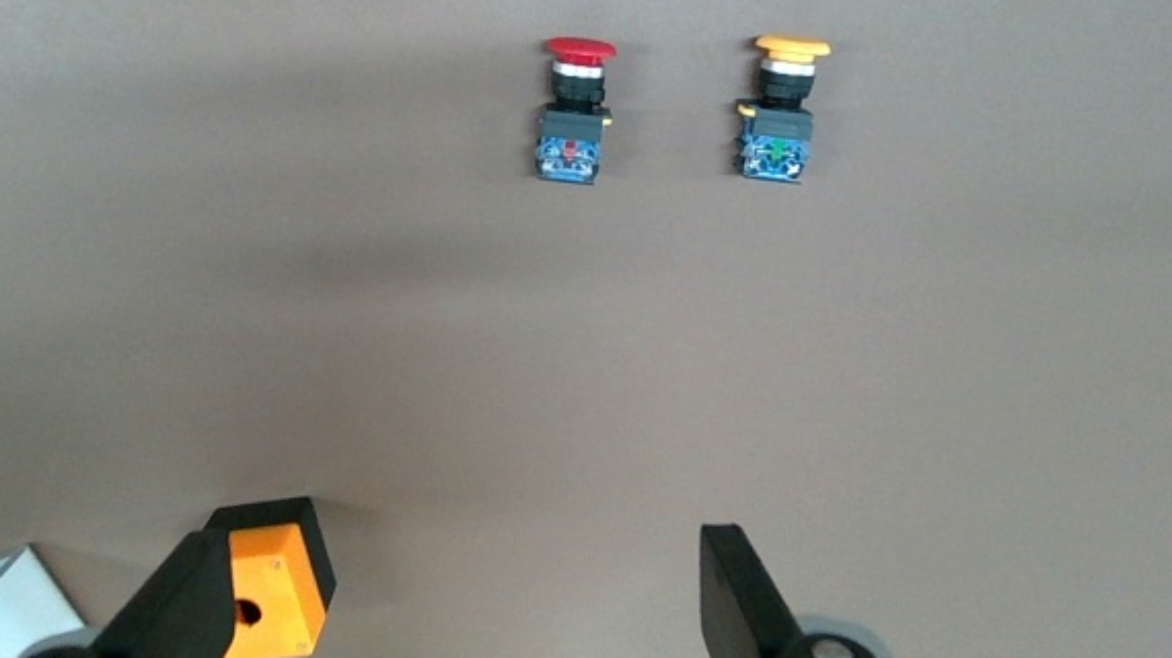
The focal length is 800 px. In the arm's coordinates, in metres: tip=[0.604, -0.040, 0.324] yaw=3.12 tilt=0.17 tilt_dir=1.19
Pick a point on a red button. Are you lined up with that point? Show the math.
Red button: at (574, 112)
Spot straight below the gripper: (528, 201)
Gap right in the image ≈ 0.027 m
Gap up in the image ≈ 0.057 m
Image right, in the arm's axes = (cos(yaw), sin(yaw)) = (cos(3.12), sin(3.12)) = (-1.000, 0.022)
Image up, in the arm's axes = (-sin(yaw), cos(yaw)) = (-0.022, -1.000)
Move = gap right × image right + gap up × image up = 0.027 × (-1.000, 0.022) + 0.057 × (-0.022, -1.000) = (-0.028, -0.056) m
New position = tip + move = (0.604, -0.040) + (-0.028, -0.056) = (0.576, -0.096) m
Length of the move = √((-0.028)² + (-0.056)²) = 0.063 m
Lined up (within 0.02 m)? 0.063 ≥ 0.02, so no
